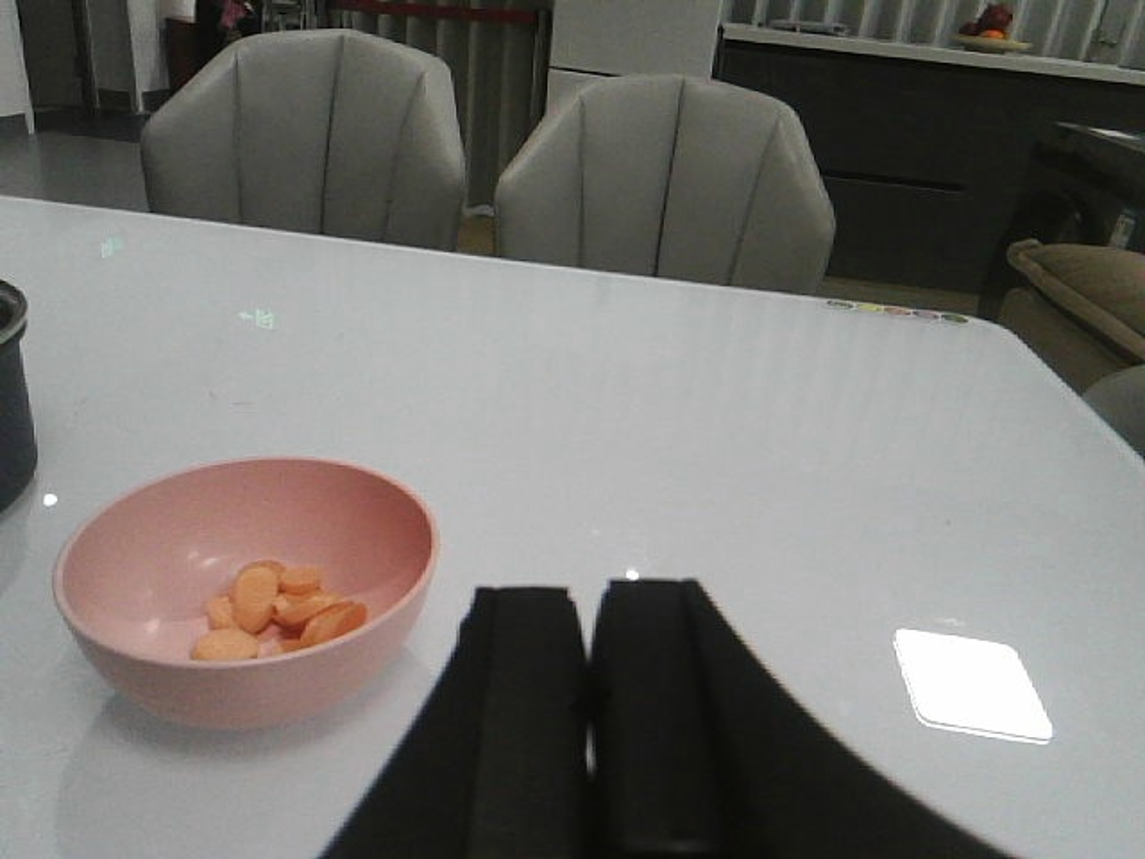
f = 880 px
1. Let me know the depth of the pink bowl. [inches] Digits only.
13.6
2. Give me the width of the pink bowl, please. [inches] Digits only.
4.7
